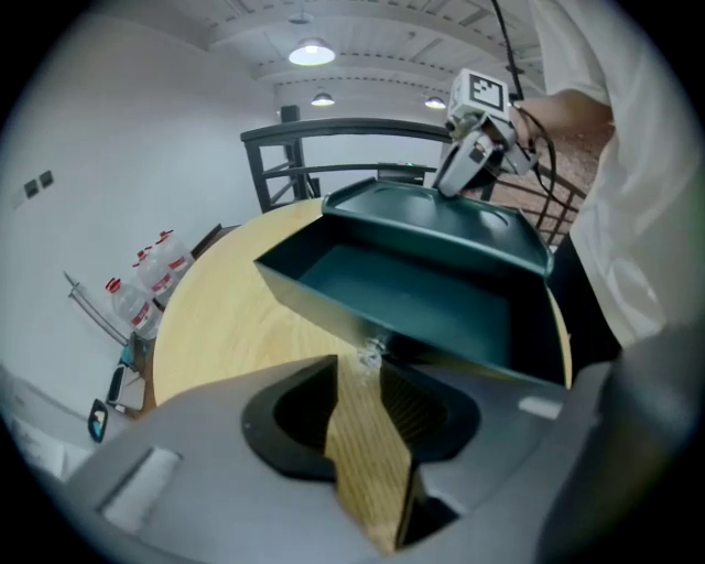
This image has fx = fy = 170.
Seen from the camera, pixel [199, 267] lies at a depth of 21.9 cm.
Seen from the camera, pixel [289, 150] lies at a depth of 127.8 cm.
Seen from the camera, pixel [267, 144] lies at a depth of 64.4 cm.
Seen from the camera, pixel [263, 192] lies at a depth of 75.2 cm.
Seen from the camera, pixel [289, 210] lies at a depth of 37.6 cm.
